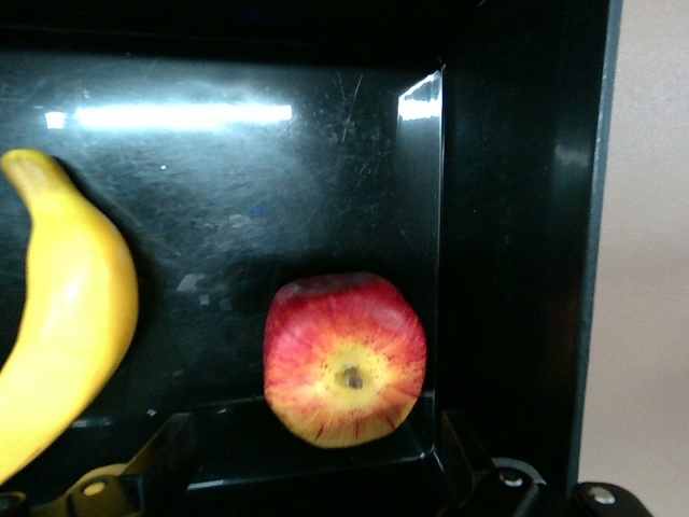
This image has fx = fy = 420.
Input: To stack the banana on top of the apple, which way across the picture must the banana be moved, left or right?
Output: right
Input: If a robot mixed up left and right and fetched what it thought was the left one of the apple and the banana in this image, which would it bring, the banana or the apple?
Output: the apple
